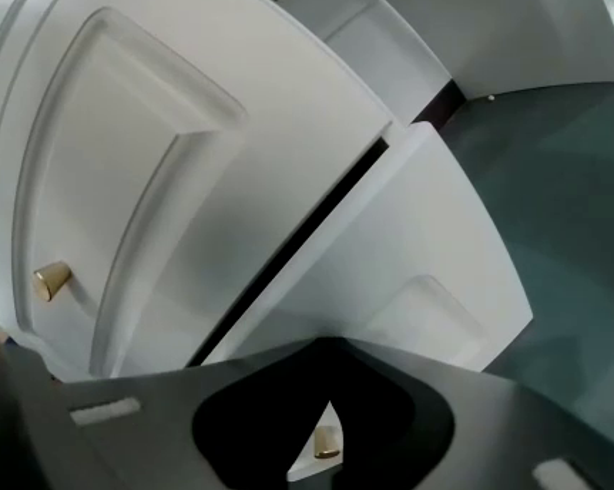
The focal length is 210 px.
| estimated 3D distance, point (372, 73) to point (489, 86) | 415 millimetres |
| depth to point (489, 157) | 394 millimetres |
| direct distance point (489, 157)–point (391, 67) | 474 millimetres |
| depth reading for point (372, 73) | 586 millimetres |
